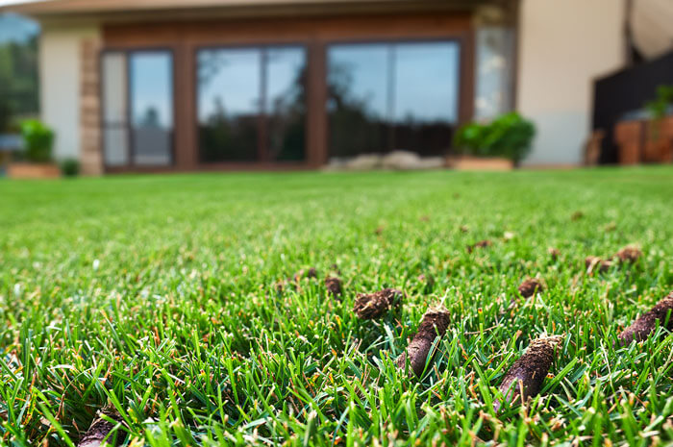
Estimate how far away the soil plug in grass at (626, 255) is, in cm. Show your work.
Opposite edges: (615, 254), (642, 254)
Actual size ≈ 5.9 cm
Apparent size = 642 - 615 = 27 px
Focal length ≈ 470 px
Distance from the camera = focal length * actual size / apparent size = 470 * 5.9 / 27 = 102.7 cm
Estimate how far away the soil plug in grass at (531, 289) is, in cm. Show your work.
Opposite edges: (519, 293), (542, 282)
Actual size ≈ 4.5 cm
Apparent size = sqrt((542 - 519)^2 + (293 - 282)^2) = 25 px
Distance from the camera = focal length * actual size / apparent size = 470 * 4.5 / 25 = 84.6 cm
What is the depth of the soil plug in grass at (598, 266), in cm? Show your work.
Opposite edges: (585, 265), (611, 265)
Actual size ≈ 5.5 cm
Apparent size = 611 - 585 = 26 px
Distance from the camera = focal length * actual size / apparent size = 470 * 5.5 / 26 = 99.4 cm
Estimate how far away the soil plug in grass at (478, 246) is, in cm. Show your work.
Opposite edges: (466, 250), (491, 241)
Actual size ≈ 6.8 cm
Apparent size = sqrt((491 - 466)^2 + (250 - 241)^2) = 27 px
Distance from the camera = focal length * actual size / apparent size = 470 * 6.8 / 27 = 118.4 cm
